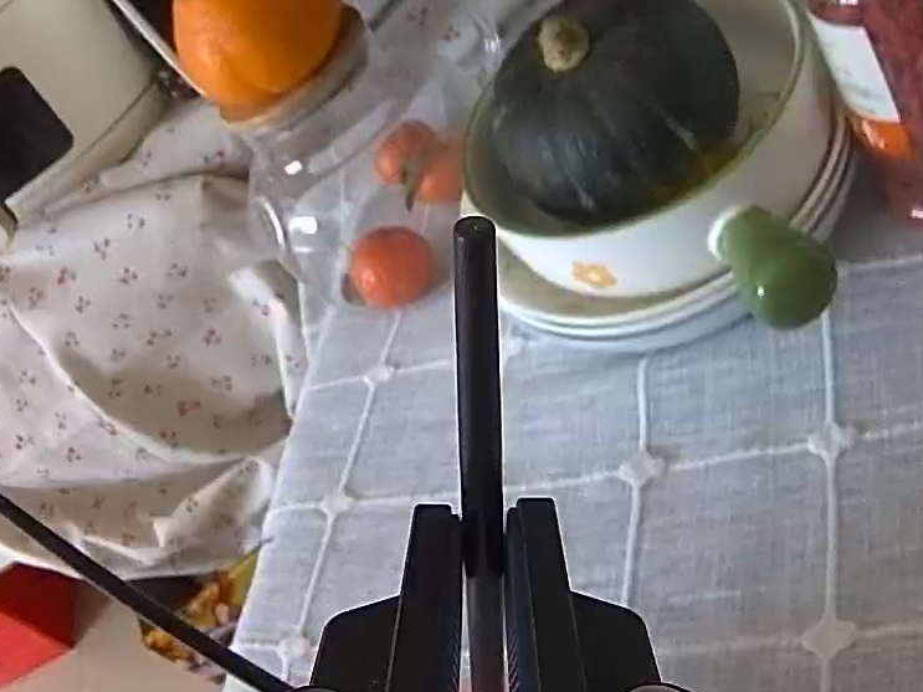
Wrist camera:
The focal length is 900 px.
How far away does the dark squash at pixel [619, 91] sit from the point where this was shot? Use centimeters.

31.1 cm

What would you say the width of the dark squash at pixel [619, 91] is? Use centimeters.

9.9 cm

